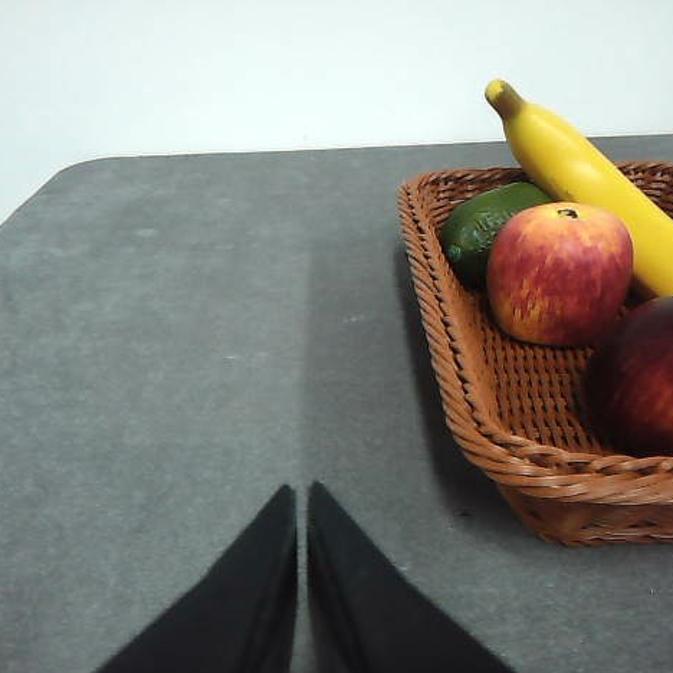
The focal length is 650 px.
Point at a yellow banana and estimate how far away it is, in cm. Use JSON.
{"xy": [552, 151], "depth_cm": 38.5}
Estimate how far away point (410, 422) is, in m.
0.32
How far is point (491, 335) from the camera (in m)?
0.36
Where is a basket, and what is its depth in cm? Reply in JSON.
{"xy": [508, 391], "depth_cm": 31.6}
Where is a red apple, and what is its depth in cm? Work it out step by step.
Pixel: (561, 258)
Edges: (559, 203), (559, 344)
Apparent span = 344 - 203 = 141 px
Physical span ≈ 7.1 cm
Distance from the camera = focal length · physical span / apparent span = 650 · 7.1 / 141 = 32.7 cm
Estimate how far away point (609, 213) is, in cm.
32.7
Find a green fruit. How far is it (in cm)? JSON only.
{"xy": [469, 230], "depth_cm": 38.0}
